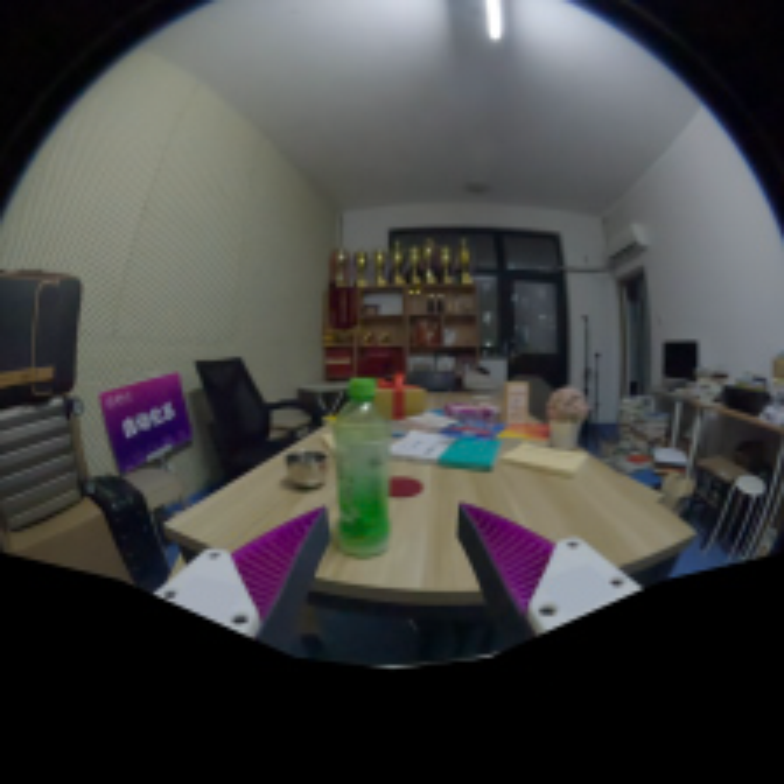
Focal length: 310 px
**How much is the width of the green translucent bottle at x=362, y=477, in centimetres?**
5.5

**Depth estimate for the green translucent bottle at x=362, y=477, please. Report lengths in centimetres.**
32.4

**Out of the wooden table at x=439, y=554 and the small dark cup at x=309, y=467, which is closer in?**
wooden table

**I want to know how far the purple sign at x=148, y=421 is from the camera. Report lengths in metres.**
1.204

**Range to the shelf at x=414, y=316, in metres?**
3.535

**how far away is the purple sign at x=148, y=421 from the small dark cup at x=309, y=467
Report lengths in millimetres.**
1327

